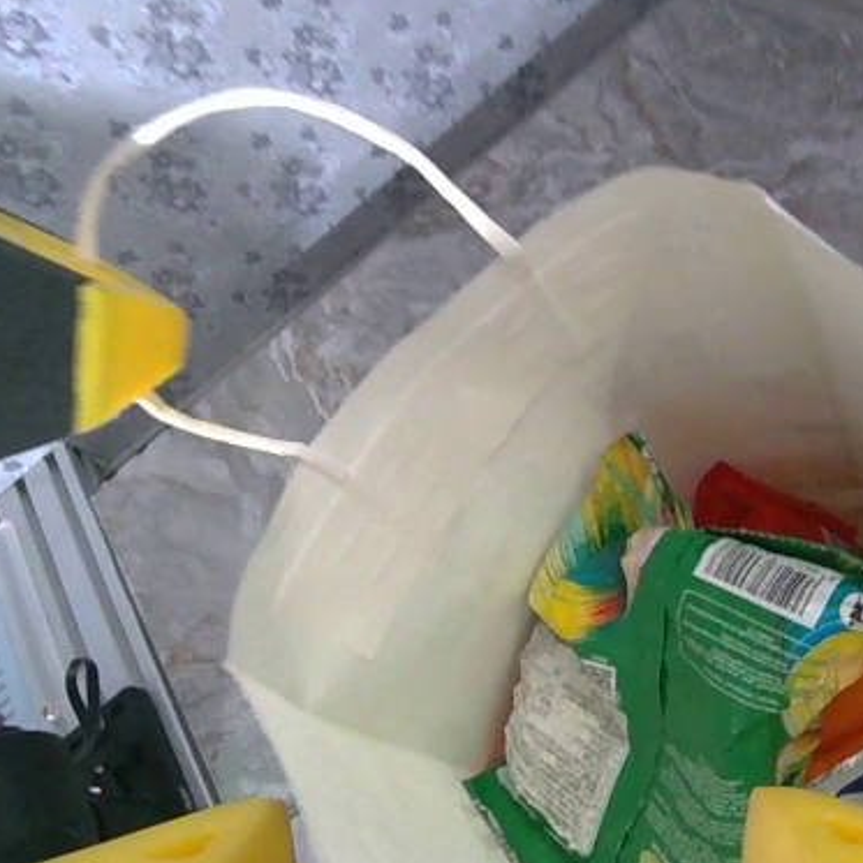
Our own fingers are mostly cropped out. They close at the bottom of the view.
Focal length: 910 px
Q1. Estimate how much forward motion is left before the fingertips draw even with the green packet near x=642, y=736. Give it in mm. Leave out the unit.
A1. 146

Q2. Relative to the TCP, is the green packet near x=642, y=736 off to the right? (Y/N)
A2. Y

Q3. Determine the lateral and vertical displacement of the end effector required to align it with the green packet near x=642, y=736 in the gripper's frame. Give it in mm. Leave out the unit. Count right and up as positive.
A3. 39, -111

